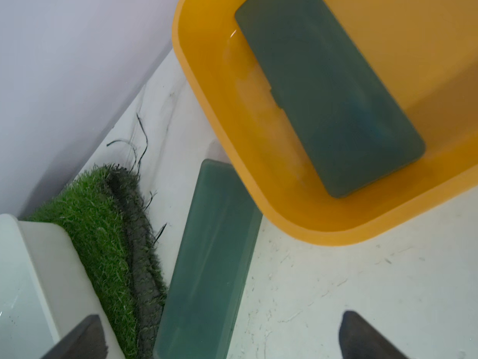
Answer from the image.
Robot, how far forward along the gripper's pointing direction is the yellow bin at (469, 30) from your fingertips in cm? Answer: 14.7 cm
How much further along its pointing direction must the tool tip go to reach the level of the green case at (359, 137) in cm? Answer: 11.8 cm
What left/right and up/down correction puts the yellow bin at (469, 30) dead ahead of the jaws in cm? Answer: right 17.7 cm, then up 9.5 cm
how far is the green case at (359, 137) off the gripper centerline, left or right in cm? Answer: right 10.1 cm
The green case at (359, 137) - up or down from the gripper's centerline in the wrist image? Answer: up
